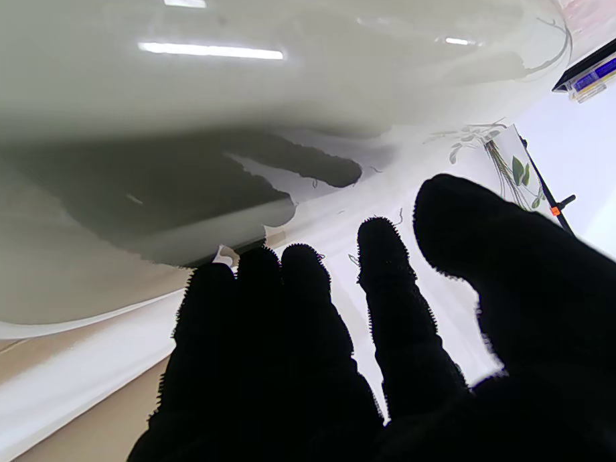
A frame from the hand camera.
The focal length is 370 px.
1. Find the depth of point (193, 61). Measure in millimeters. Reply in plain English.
From the lens, point (193, 61) is about 74 mm away.
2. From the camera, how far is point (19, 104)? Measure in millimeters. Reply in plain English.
The estimated depth of point (19, 104) from the camera is 66 mm.
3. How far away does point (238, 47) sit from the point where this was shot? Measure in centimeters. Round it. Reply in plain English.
The distance between the lens and point (238, 47) is 8 cm.
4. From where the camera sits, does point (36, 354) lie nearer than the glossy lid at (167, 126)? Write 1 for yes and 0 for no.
0
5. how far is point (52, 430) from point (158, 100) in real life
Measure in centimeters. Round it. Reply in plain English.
The 3D distance between point (158, 100) and point (52, 430) comes to 36 cm.
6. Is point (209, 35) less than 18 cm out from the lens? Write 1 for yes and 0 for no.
1
